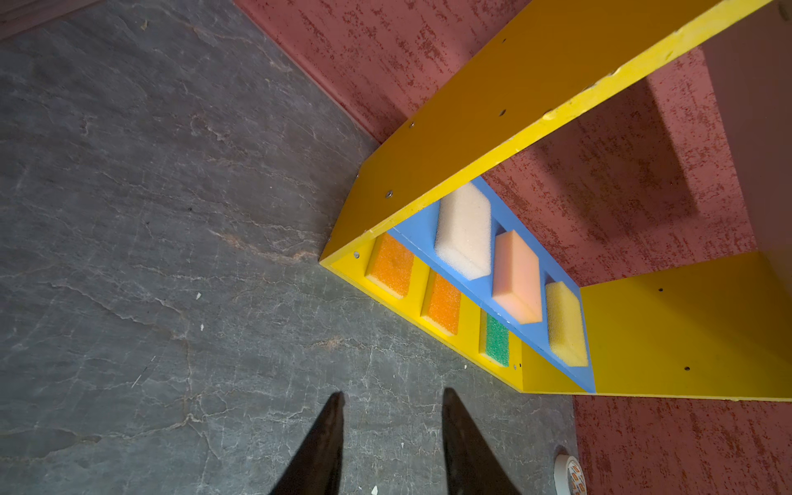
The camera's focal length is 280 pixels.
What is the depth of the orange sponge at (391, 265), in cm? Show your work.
Physical size ≈ 7.1 cm
Edge pixels: (372, 252), (410, 278)
Size in the image = sqrt((410 - 372)^2 + (278 - 252)^2) = 46 px
Depth = focal length * physical size / size in the image = 280 * 7.1 / 46 = 43.2 cm
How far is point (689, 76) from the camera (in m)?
0.364
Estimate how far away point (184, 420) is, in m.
0.244
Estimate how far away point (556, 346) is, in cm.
42.1
